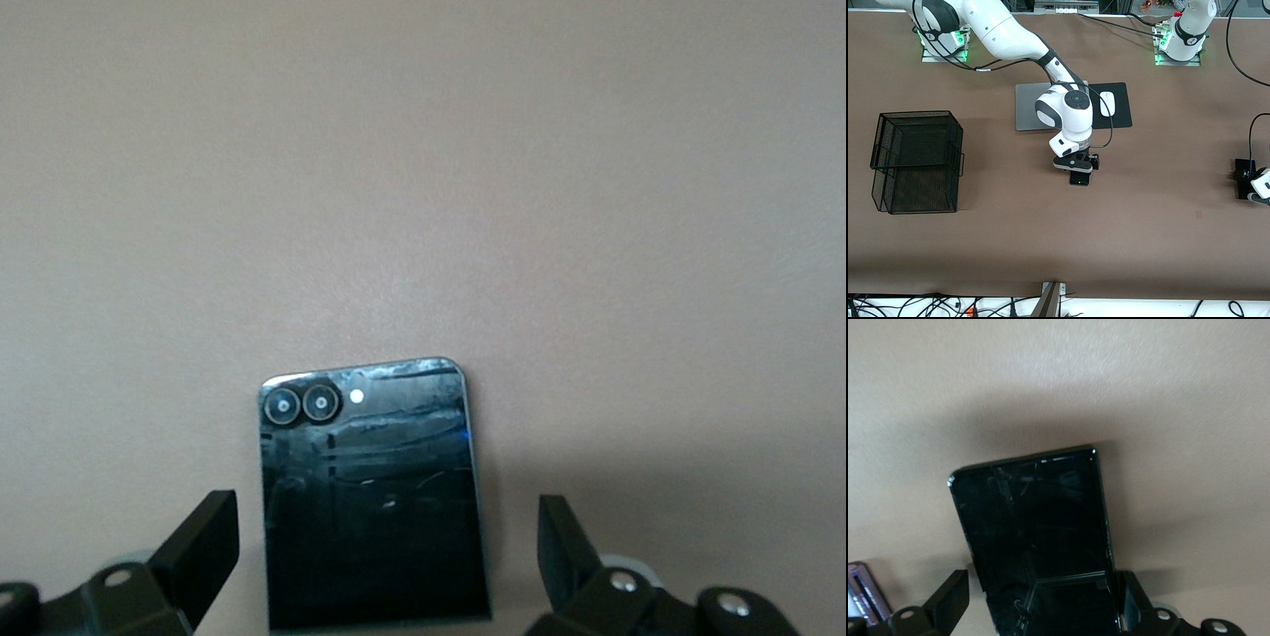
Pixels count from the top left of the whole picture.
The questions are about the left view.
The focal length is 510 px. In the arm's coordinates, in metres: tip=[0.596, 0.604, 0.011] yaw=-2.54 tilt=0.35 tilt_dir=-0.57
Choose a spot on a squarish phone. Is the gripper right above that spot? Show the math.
Squarish phone: pixel (371, 497)
Spot straight below the gripper: (392, 506)
Offset right in the image ~ -0.006 m
Offset up in the image ~ 0.003 m
Image right, in the arm's axes = (cos(yaw), sin(yaw)) = (cos(-2.54), sin(-2.54)) = (-0.824, -0.566)
Image up, in the arm's axes = (-sin(yaw), cos(yaw)) = (0.566, -0.824)
Move = offset right * image right + offset up * image up = -0.006 * (-0.824, -0.566) + 0.003 * (0.566, -0.824) = (0.007, 0.001) m
Target = tip + move = (0.596, 0.604) + (0.007, 0.001) = (0.603, 0.605) m
Length of the move = sqrt(0.007**2 + 0.001**2) = 0.007 m
Lined up (within 0.02 m)? 0.007 < 0.02, so yes
